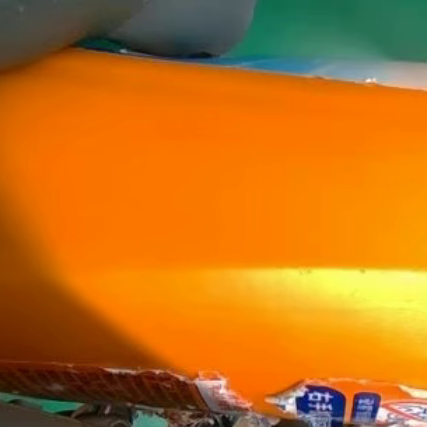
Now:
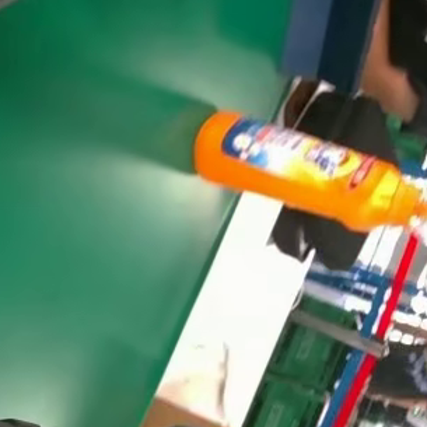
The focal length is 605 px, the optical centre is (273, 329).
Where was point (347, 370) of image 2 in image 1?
out of view
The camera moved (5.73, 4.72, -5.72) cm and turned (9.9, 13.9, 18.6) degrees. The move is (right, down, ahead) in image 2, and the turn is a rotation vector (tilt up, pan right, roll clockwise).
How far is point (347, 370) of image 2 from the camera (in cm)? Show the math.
Same point in image 1: out of view, so can't triangulate
Depth: about 252.2 cm
